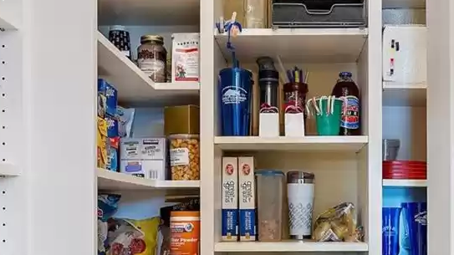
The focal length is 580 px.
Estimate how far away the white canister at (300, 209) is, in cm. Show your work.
Opposite edges: (300, 170), (302, 240)
True size: about 23.4 cm
Size in the image = sqrt((302 - 300)^2 + (240 - 170)^2) = 70 px
Distance from the camera = focal length * true size / size in the image = 580 * 23.4 / 70 = 193.9 cm
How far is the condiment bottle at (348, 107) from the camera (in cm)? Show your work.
Opposite edges: (342, 71), (354, 135)
True size: about 21.3 cm
Size in the image = sqrt((354 - 342)^2 + (135 - 71)^2) = 65 px
Distance from the camera = focal length * true size / size in the image = 580 * 21.3 / 65 = 190.1 cm
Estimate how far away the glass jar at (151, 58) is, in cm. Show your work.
Opposite edges: (152, 34), (154, 81)
True size: about 15.2 cm
Size in the image = sqrt((154 - 152)^2 + (81 - 34)^2) = 47 px
Distance from the camera = focal length * true size / size in the image = 580 * 15.2 / 47 = 187.6 cm
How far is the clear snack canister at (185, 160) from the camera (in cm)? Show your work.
Opposite edges: (183, 134), (183, 181)
True size: about 15.0 cm
Size in the image = 181 - 134 = 47 px
Distance from the camera = focal length * true size / size in the image = 580 * 15.0 / 47 = 185.1 cm
